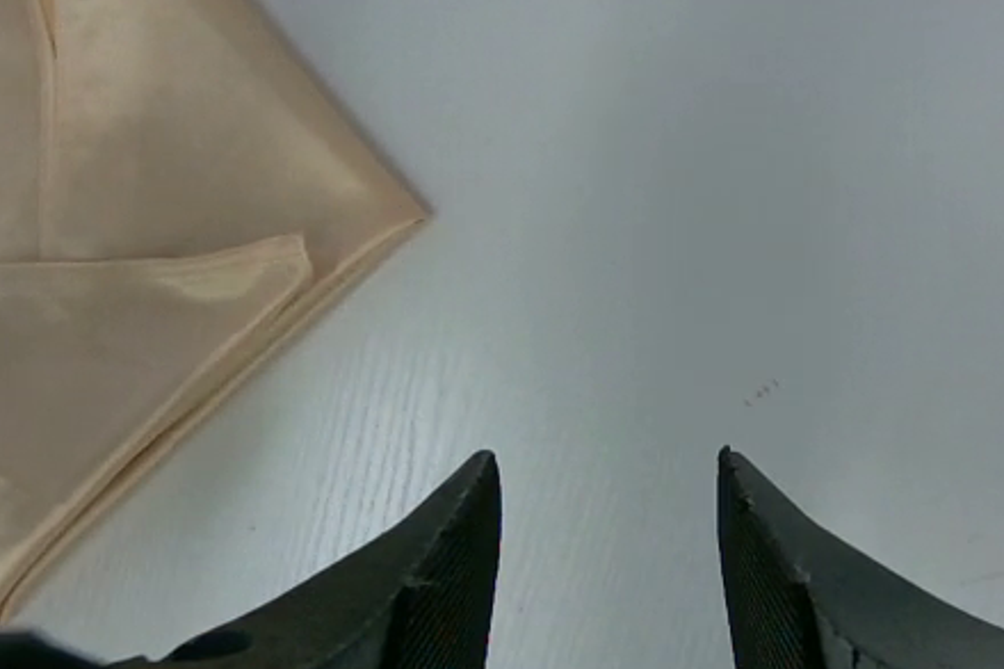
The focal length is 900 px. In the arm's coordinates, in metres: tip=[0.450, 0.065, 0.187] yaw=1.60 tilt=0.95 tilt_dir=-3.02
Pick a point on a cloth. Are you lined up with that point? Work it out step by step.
Cloth: at (135, 197)
Going straight down, the gripper lands at: (674, 429)
Gap right in the picture ≈ -0.213 m
Gap up in the picture ≈ 0.093 m
Picture right, in the arm's axes = (cos(yaw), sin(yaw)) = (cos(1.60), sin(1.60)) = (-0.029, 1.000)
Picture up, in the arm's axes = (-sin(yaw), cos(yaw)) = (-1.000, -0.029)
Move = gap right × picture right + gap up × picture up = -0.213 × (-0.029, 1.000) + 0.093 × (-1.000, -0.029) = (-0.087, -0.216) m
Goal = tip + move = (0.450, 0.065) + (-0.087, -0.216) = (0.363, -0.151) m
Length of the move = √((-0.087)² + (-0.216)²) = 0.233 m
Lined up (within 0.02 m)? 0.233 ≥ 0.02, so no
